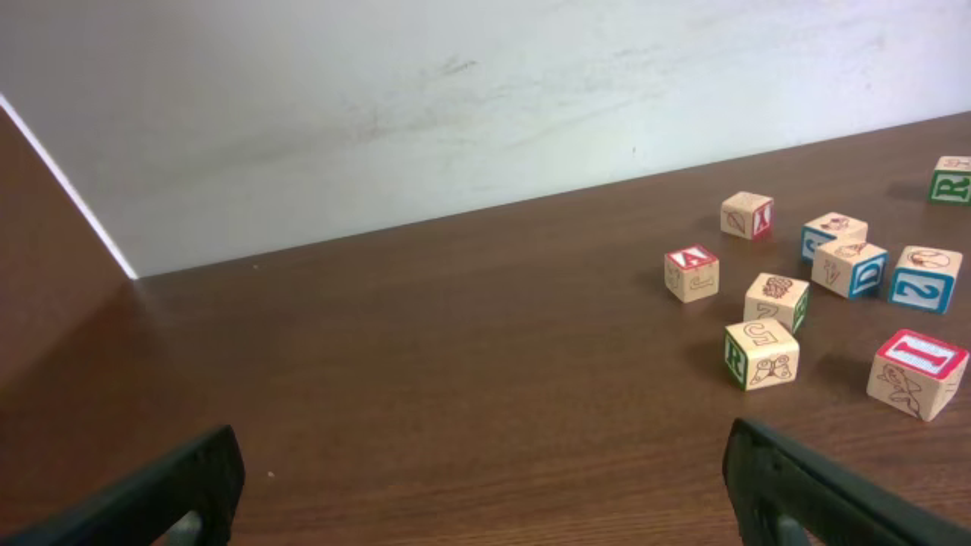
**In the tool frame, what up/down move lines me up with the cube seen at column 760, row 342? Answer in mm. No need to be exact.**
Down by 93 mm.

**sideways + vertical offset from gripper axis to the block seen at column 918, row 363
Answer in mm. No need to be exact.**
Right by 227 mm and down by 82 mm.

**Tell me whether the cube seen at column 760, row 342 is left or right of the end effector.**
Right.

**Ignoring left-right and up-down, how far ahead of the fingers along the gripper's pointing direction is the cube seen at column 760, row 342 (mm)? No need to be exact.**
174 mm.

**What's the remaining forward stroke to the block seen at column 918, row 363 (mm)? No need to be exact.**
139 mm.

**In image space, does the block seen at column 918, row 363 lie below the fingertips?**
No.

